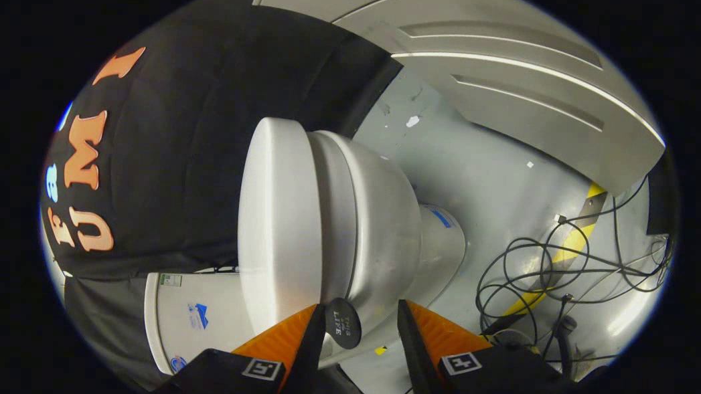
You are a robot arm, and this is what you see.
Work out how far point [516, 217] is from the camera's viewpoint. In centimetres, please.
28.4

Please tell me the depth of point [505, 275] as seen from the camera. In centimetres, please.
27.0

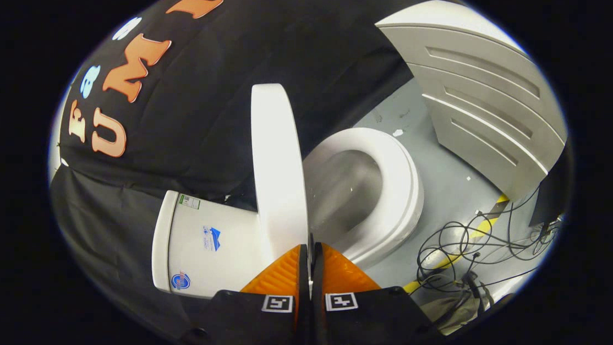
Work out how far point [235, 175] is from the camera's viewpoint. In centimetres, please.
109.4

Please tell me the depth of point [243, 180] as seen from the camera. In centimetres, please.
115.3

